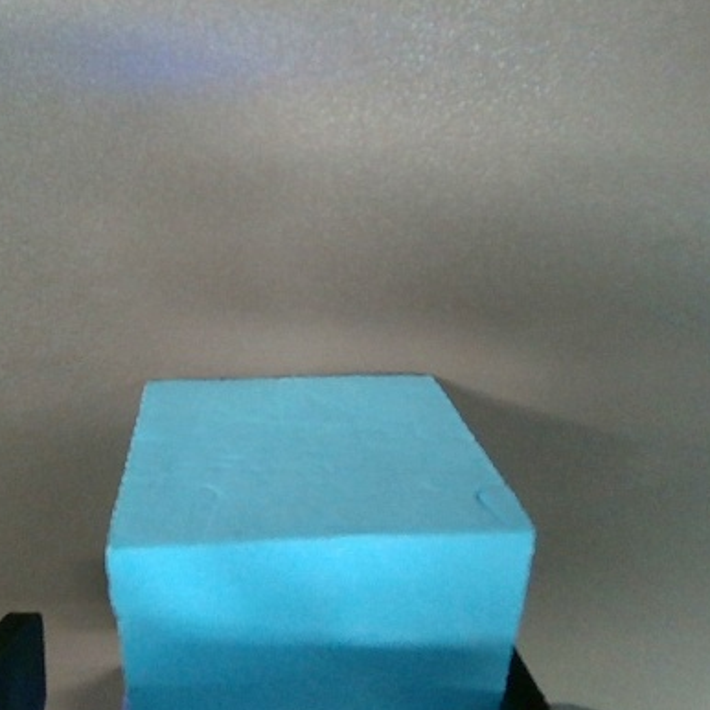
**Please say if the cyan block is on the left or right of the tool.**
The cyan block? right.

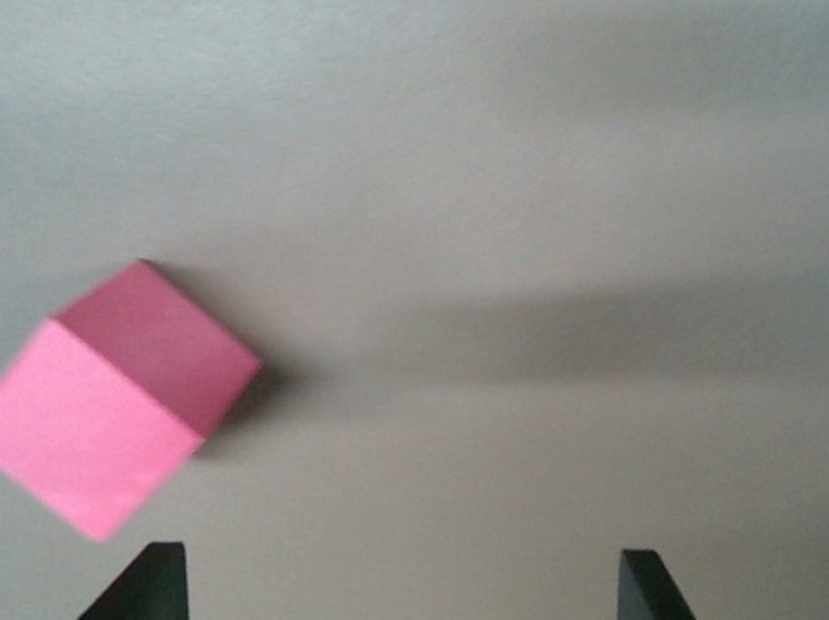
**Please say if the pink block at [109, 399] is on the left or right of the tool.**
The pink block at [109, 399]? left.

